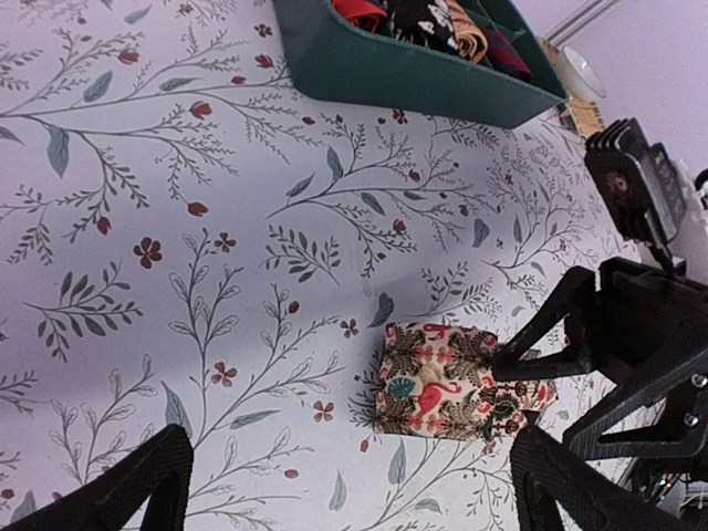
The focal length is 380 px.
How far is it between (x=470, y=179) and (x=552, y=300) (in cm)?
18.4

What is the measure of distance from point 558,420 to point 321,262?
280 mm

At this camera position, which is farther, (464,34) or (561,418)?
(561,418)

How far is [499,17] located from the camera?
1.275ft

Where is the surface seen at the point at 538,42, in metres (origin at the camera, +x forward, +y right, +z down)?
(0.362, 0.224, -0.260)

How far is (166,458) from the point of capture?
0.079 metres

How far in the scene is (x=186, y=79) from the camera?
0.229 metres

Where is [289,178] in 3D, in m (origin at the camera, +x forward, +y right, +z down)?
(0.246, -0.041, -0.054)

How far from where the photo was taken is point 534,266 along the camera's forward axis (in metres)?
0.351

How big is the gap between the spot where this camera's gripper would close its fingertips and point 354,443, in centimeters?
13.4

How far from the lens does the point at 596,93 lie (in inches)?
19.02

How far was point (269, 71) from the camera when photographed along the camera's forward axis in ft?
0.868

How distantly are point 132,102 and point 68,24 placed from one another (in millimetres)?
104

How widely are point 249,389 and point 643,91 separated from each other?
78.9cm

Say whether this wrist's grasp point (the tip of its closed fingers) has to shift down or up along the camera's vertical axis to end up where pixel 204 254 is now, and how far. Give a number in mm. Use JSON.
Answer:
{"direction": "up", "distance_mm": 55}

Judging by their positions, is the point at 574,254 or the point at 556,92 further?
the point at 574,254

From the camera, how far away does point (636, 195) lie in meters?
0.125

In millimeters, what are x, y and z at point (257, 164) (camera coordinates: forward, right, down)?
(238, -62, -63)

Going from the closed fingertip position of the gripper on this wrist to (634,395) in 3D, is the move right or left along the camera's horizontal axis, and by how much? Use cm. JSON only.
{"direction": "right", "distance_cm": 10.5}

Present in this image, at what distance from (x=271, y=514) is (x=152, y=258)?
159 mm

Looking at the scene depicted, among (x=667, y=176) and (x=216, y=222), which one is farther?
(x=216, y=222)

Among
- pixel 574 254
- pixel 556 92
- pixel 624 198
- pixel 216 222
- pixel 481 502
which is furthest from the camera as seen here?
pixel 574 254

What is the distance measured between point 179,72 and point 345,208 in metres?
0.157

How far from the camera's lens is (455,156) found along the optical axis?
0.337 metres

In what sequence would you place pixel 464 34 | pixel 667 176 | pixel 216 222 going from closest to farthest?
pixel 667 176
pixel 216 222
pixel 464 34

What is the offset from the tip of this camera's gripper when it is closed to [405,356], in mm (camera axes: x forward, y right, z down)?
(111, 30, 2)

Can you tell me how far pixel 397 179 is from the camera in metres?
0.292
